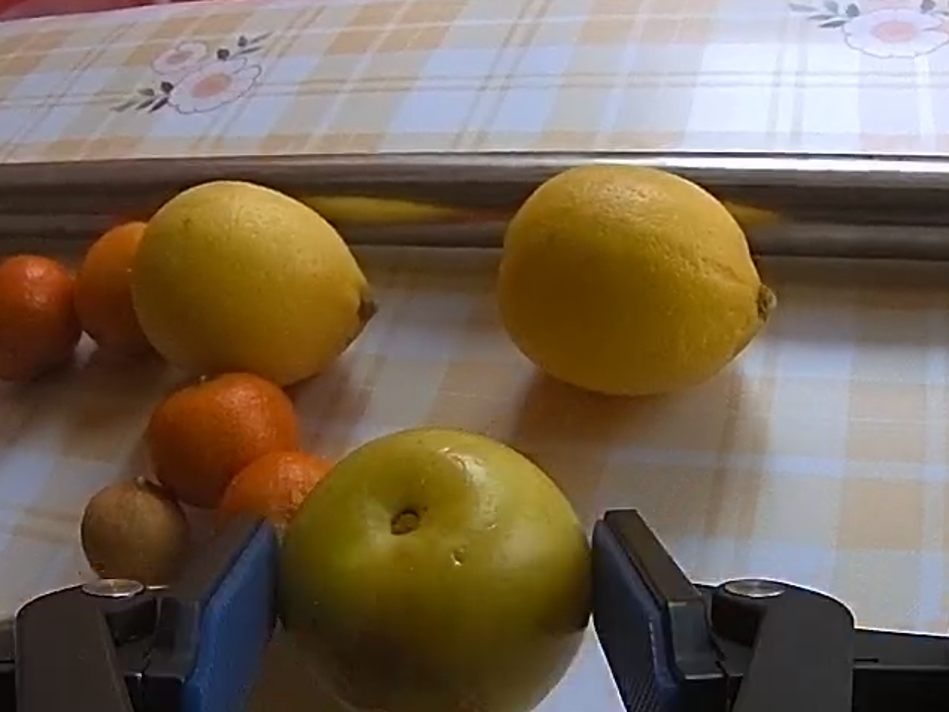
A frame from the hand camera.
The scene depth at the metal pole seen at (805, 208) is 0.279 meters.
The width across the yellow-green round citrus seen at (631, 288) works out to 0.061 meters.
The yellow-green round citrus seen at (631, 288) is at a depth of 0.244 meters.
